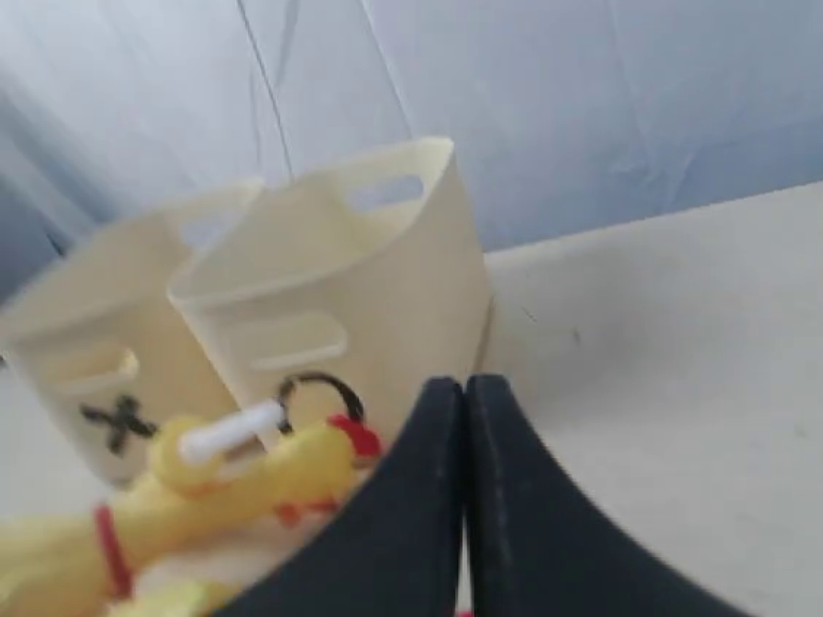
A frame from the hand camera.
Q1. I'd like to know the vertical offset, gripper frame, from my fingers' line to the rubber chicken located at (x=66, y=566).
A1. 21.1 cm down.

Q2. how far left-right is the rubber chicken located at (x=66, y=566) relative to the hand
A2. 19.8 cm left.

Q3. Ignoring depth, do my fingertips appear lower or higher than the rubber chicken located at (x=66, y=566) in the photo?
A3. Higher.

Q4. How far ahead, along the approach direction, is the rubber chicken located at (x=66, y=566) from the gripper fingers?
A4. About 18.6 cm.

